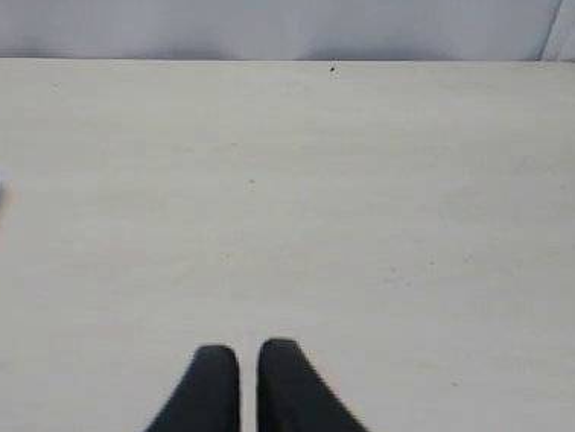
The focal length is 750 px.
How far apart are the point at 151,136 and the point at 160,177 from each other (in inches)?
2.55

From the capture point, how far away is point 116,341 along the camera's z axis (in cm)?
40.9

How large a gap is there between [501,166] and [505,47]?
205mm

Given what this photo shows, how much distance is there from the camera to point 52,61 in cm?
71.1

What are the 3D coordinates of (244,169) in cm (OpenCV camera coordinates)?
(-3.3, -3.5, 56.5)

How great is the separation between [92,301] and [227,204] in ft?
0.43

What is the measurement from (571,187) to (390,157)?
5.15 inches

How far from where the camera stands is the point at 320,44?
28.86 inches

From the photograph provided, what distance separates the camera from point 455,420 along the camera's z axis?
382 millimetres

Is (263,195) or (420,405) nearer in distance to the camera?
(420,405)

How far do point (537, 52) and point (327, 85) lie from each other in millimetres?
213

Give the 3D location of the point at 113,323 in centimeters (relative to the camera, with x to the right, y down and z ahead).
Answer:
(-9.9, 6.1, 41.9)

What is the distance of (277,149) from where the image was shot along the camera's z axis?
1.951ft

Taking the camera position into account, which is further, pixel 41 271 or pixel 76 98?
pixel 76 98

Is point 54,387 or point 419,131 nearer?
point 54,387

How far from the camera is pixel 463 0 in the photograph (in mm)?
717

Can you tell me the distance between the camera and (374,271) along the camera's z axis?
0.47m

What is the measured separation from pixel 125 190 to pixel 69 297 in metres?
0.12

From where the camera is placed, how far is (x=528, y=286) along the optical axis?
47.4 centimetres

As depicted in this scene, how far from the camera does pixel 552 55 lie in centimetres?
75.2

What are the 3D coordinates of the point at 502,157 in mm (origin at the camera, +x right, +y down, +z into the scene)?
(166, -46, 605)
